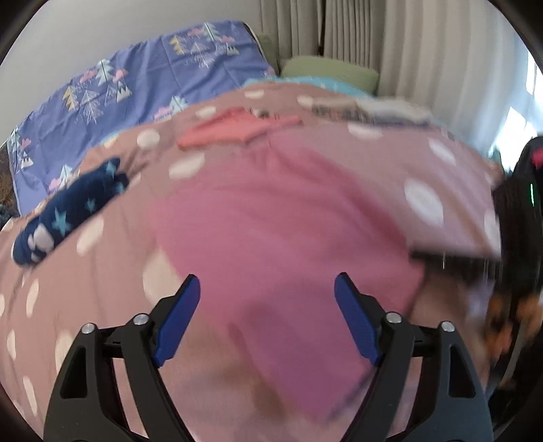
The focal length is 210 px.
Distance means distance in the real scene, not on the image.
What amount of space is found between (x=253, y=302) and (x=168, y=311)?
103 mm

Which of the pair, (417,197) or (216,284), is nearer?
(216,284)

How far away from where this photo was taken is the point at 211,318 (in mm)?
161

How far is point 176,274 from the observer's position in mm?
192

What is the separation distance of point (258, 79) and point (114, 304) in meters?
1.138

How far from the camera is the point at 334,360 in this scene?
0.425 feet

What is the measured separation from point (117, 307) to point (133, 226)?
0.373 ft

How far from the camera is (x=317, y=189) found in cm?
23.3

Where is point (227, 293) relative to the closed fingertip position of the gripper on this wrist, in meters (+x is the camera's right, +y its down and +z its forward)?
(-0.035, 0.030, 0.044)

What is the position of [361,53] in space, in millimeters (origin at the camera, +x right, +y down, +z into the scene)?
(501, -888, 767)

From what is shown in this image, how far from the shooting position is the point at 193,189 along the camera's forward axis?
0.270 metres

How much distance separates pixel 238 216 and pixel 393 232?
169mm

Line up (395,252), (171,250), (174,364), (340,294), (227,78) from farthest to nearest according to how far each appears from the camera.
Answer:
(227,78) → (171,250) → (395,252) → (174,364) → (340,294)

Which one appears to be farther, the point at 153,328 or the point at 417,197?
the point at 417,197

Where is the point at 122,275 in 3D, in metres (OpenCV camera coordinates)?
(-0.169, 0.064, 0.193)

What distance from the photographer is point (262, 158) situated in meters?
0.290

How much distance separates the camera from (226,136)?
366 mm

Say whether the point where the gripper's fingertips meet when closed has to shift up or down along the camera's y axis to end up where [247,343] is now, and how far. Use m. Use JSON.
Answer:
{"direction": "down", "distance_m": 0.063}

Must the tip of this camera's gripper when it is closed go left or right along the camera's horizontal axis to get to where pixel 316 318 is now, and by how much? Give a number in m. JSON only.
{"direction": "right", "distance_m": 0.039}

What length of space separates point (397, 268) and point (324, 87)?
2.630ft

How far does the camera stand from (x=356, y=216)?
0.205 meters

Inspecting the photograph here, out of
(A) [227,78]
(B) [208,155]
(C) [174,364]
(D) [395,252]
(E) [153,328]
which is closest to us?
(E) [153,328]

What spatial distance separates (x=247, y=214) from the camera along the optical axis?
9.01 inches

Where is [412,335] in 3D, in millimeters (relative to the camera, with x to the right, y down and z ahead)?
(53, 43, 55)

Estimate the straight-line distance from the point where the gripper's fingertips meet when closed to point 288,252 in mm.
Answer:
66

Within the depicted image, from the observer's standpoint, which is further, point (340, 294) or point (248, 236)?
point (248, 236)

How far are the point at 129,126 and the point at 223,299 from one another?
92.1 cm
